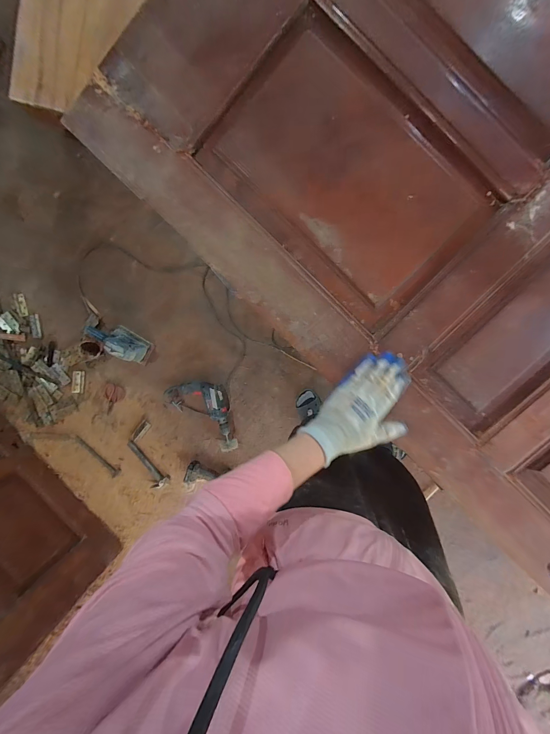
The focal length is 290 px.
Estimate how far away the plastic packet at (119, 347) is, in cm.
121.6
